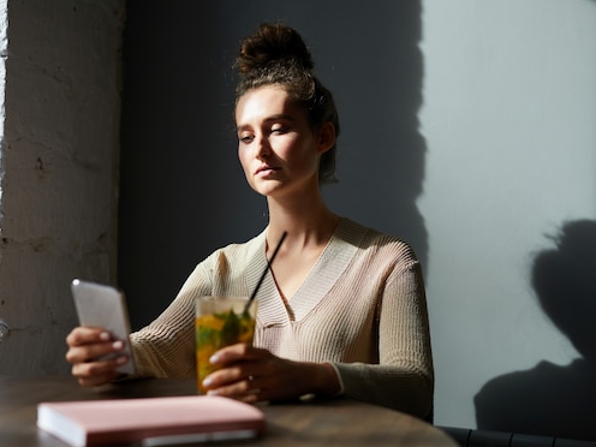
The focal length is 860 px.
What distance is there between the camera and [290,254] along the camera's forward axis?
5.45 ft

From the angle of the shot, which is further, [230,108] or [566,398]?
[230,108]

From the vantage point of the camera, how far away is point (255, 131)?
5.23 ft

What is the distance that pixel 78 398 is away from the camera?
45.6 inches

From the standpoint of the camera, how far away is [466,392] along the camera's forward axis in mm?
1818

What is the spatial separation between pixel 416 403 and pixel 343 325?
0.24 m

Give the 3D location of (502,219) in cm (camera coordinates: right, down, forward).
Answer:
(43, -1, 179)

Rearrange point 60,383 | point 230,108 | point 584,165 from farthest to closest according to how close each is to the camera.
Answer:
point 230,108 > point 584,165 > point 60,383

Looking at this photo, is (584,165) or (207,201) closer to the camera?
(584,165)

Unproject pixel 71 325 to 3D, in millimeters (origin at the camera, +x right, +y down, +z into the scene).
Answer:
(-533, 239, 2047)

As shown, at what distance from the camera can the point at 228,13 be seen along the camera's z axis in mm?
2092

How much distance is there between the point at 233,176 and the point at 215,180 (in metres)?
0.05

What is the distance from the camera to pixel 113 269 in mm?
2171

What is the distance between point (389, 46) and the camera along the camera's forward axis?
1.91m

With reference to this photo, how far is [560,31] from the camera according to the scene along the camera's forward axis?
1.75 m

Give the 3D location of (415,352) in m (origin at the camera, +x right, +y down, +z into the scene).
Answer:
(0.19, 0.21, 1.41)

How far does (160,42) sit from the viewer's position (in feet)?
7.06

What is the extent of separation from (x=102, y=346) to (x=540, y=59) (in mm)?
1089

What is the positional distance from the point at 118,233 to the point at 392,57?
2.69ft

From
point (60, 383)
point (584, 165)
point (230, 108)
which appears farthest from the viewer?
point (230, 108)

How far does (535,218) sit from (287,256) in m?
0.52

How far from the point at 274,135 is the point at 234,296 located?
12.6 inches

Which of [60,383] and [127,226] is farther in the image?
[127,226]
